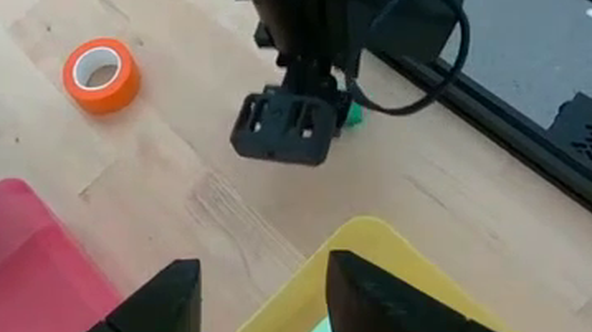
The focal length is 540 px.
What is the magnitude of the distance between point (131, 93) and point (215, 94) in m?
0.07

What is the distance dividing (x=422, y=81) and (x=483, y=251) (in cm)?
13.6

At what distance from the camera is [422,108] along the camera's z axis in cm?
42.1

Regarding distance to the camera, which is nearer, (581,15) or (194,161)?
(194,161)

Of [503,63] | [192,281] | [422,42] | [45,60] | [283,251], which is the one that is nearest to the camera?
[192,281]

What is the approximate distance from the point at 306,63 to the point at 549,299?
218mm

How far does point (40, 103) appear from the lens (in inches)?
17.72

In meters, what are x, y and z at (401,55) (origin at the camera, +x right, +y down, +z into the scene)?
(0.056, -0.061, 0.310)

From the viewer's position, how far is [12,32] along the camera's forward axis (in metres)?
0.48

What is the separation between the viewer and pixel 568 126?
2.417ft

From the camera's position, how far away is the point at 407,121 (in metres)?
0.42

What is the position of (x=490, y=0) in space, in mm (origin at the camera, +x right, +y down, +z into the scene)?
(495, -429, 1497)

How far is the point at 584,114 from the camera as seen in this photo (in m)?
0.74

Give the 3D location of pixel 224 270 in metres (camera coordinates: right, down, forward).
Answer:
(-0.053, 0.076, 0.384)

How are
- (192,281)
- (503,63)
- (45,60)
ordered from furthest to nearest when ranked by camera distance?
(503,63) > (45,60) > (192,281)

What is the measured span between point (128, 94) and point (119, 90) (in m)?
0.01

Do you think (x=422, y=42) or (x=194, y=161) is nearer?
(x=422, y=42)

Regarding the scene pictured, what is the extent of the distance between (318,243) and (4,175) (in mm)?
268

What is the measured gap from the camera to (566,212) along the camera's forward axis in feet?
1.28

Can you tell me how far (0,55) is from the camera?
0.47m

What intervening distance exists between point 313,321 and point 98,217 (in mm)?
183

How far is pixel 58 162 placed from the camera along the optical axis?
1.395 feet

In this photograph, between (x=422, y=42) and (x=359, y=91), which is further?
(x=359, y=91)
